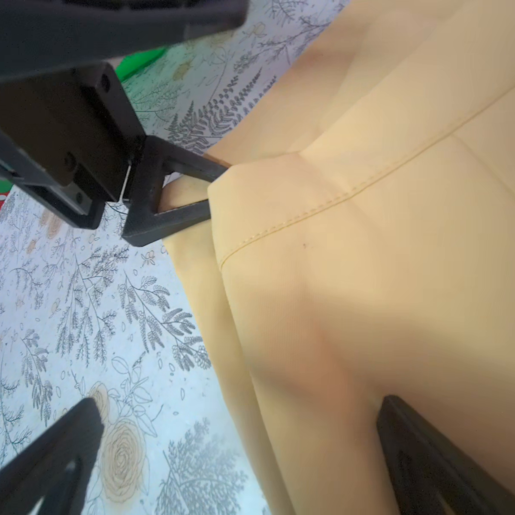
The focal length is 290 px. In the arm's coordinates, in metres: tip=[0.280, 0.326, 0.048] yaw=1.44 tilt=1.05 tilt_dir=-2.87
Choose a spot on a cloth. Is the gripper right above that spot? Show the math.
Cloth: at (423, 252)
Going straight down, the gripper lands at: (256, 414)
Error right in the image ≈ 0.063 m
Error up in the image ≈ 0.048 m
Image right, in the arm's axes = (cos(yaw), sin(yaw)) = (cos(1.44), sin(1.44)) = (0.130, 0.991)
Image up, in the arm's axes = (-sin(yaw), cos(yaw)) = (-0.991, 0.130)
Move = error right × image right + error up × image up = 0.063 × (0.130, 0.991) + 0.048 × (-0.991, 0.130) = (-0.039, 0.069) m
Target = tip + move = (0.280, 0.326) + (-0.039, 0.069) = (0.241, 0.395) m
Distance to move = √((-0.039)² + 0.069²) = 0.079 m
Lined up (within 0.02 m)? 0.079 ≥ 0.02, so no
